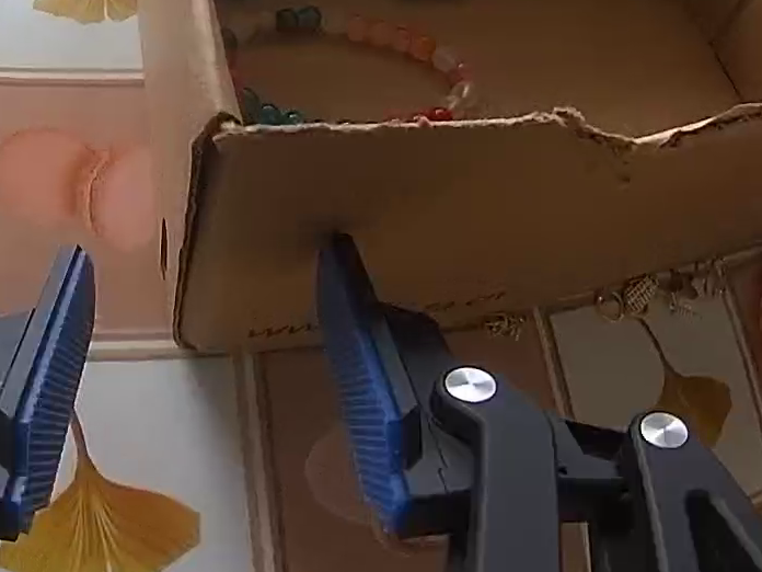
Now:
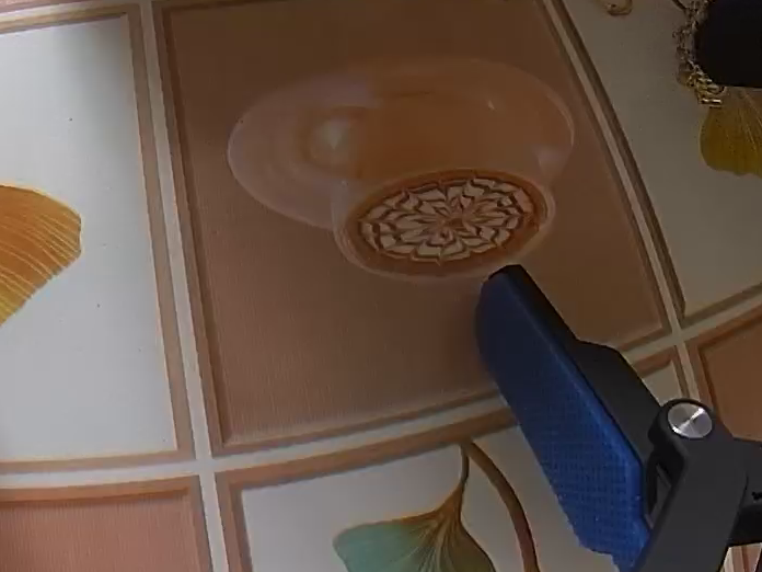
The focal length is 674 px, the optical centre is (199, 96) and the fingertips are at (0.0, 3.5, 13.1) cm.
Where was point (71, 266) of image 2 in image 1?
[193, 550]
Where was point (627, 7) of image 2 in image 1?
[619, 313]
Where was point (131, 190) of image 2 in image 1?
[236, 503]
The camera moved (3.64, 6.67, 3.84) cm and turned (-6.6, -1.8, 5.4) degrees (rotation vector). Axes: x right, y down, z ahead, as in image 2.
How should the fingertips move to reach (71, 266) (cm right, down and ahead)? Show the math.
Same point in image 1: (193, 550)
Lens distortion: large, but it has little effect on this depth
Without the rotation = (193, 550) rotated by (6.6, 1.8, -5.4) degrees = (250, 443)
Parallax in x = 250 - 71 = 179 px
Pixels from centre = 250 - 199 = 51 px
Depth = (focal length × move right - pixels from centre × move ahead) / parallax = (674 × 3.64 - 51 × 3.84) / 179 = (2453.36 - 195.84) / 179 = 2257.52 / 179 = 12.6 cm
Right of the camera ≈ -2.5 cm
Down from the camera ≈ 3.3 cm
From the fingertips = (right, down, depth) - fingertips = (-2.5, 3.3, 12.6) - (0.0, 3.5, 13.1) = (-2.5, -0.2, -0.5) cm
Would closing now pinch that exact spot? maybe
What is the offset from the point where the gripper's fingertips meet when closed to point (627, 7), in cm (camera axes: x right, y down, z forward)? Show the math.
Same point in image 1: (619, 313)
Lens distortion: too large to triangulate
Depth by eye ≈ 14.9 cm
Right of the camera ≈ 11.2 cm
Down from the camera ≈ -2.3 cm
From the fingertips = (right, down, depth) - fingertips = (11.2, -2.3, 14.9) - (0.0, 3.5, 13.1) = (11.2, -5.8, 1.8) cm
Would closing now pinch that exact spot? no
